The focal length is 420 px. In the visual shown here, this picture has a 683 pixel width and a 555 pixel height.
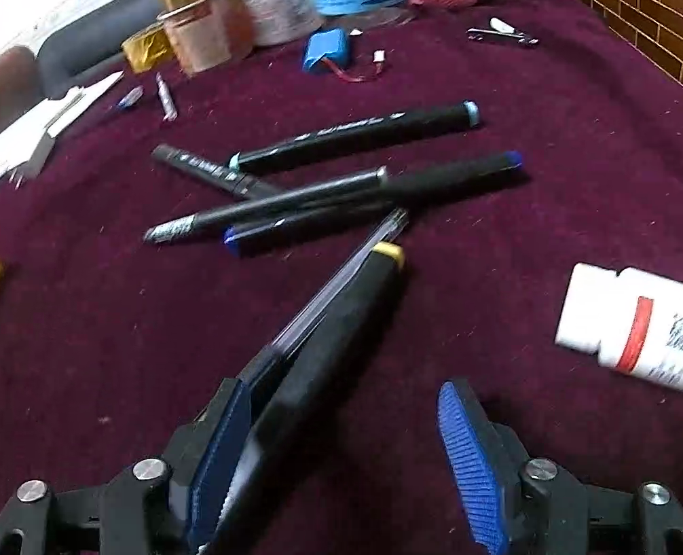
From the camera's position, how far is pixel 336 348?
0.143 m

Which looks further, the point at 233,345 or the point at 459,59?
the point at 459,59

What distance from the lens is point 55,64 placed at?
1.237m

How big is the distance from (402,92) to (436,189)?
0.121 m

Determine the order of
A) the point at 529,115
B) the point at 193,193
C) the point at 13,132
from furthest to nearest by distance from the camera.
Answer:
the point at 13,132, the point at 193,193, the point at 529,115

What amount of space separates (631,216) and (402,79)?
19.0 centimetres

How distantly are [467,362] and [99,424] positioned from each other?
15.7 cm

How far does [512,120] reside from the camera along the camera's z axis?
0.222 metres

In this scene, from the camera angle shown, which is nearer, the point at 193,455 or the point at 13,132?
the point at 193,455

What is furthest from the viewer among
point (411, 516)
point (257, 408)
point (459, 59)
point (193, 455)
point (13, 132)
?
point (13, 132)

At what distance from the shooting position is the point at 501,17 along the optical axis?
0.311 m

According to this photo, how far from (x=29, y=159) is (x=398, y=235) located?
431mm

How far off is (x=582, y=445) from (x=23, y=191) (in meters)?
0.517

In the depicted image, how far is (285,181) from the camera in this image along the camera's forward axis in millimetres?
228

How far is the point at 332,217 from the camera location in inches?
7.45

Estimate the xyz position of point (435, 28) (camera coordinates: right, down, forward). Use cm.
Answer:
(8.7, -22.9, 32.9)

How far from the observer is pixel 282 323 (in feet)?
0.554

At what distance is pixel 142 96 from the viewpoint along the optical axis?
410 mm

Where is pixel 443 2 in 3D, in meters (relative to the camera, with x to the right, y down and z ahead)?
(0.106, -0.286, 0.357)

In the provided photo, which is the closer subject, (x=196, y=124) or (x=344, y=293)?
(x=344, y=293)

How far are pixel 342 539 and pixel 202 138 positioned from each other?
28.1 centimetres

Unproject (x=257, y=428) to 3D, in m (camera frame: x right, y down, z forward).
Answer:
(-0.027, 0.049, 0.128)

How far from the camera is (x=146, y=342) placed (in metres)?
0.179
